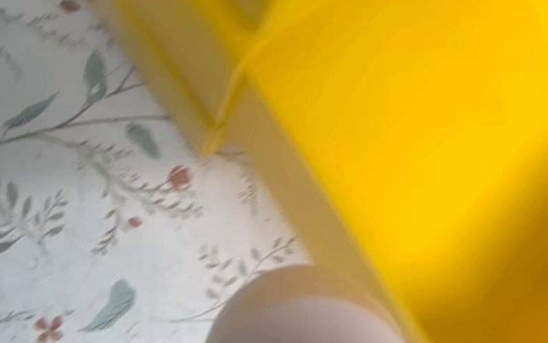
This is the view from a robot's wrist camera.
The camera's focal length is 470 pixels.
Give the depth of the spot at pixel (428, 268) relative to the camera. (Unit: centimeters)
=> 21.1 centimeters
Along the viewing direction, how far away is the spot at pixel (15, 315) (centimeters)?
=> 23.0 centimeters
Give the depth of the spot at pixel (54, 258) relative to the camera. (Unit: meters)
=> 0.237 meters
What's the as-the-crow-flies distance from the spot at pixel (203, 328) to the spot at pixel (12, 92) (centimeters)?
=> 14.6 centimeters
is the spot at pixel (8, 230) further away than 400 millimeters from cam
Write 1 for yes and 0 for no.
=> 0
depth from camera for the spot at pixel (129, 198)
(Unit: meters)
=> 0.248 meters
